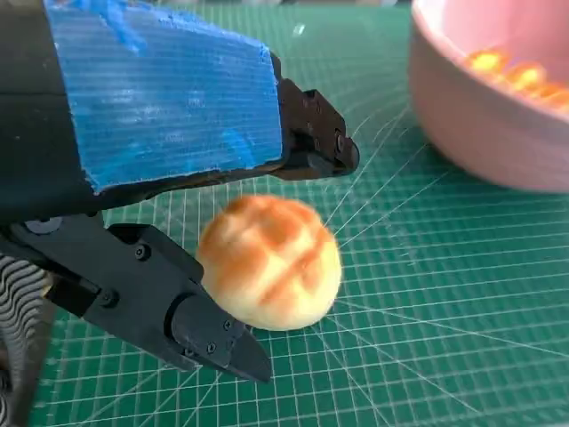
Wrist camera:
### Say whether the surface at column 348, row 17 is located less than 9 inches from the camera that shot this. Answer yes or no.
No

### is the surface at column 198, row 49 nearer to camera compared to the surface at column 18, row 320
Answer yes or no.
Yes

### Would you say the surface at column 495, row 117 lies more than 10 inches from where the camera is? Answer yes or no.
No

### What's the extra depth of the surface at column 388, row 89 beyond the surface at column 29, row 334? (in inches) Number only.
5.6

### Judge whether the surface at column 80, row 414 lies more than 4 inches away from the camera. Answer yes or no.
Yes

